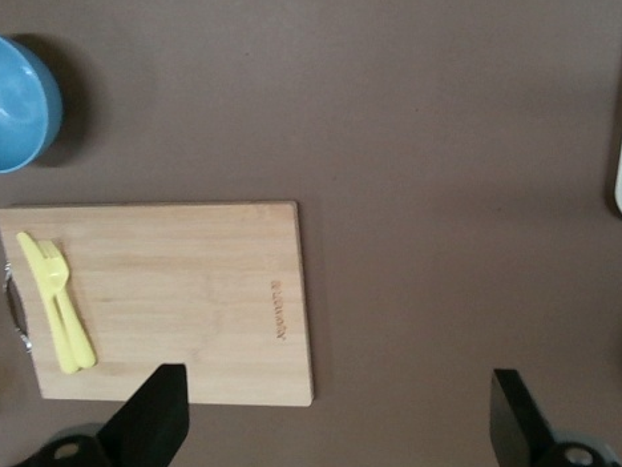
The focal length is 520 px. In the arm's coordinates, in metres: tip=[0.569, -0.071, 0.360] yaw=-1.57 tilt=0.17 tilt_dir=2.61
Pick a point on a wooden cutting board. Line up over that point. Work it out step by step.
Wooden cutting board: at (196, 286)
Going straight down, the gripper lands at: (393, 179)
Gap right in the image ≈ -0.214 m
Gap up in the image ≈ -0.116 m
Image right, in the arm's axes = (cos(yaw), sin(yaw)) = (cos(-1.57), sin(-1.57)) = (0.001, -1.000)
Image up, in the arm's axes = (-sin(yaw), cos(yaw)) = (1.000, 0.001)
Move = gap right * image right + gap up * image up = -0.214 * (0.001, -1.000) + (-0.116) * (1.000, 0.001) = (-0.116, 0.214) m
New position = tip + move = (0.569, -0.071) + (-0.116, 0.214) = (0.453, 0.143) m
Distance to move = sqrt((-0.116)^2 + 0.214^2) = 0.243 m
Lined up already (within 0.02 m)? 0.243 >= 0.02, so no
